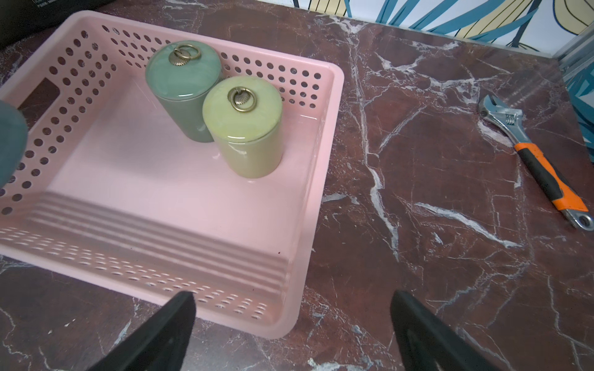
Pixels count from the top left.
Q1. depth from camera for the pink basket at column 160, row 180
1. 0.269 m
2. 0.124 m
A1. 1

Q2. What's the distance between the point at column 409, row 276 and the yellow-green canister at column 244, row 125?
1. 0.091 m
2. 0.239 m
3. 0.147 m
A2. 2

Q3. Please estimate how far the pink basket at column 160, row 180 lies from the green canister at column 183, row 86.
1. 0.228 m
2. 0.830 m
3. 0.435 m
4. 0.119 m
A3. 4

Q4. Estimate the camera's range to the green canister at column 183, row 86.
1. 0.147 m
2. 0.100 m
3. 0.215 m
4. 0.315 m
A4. 3

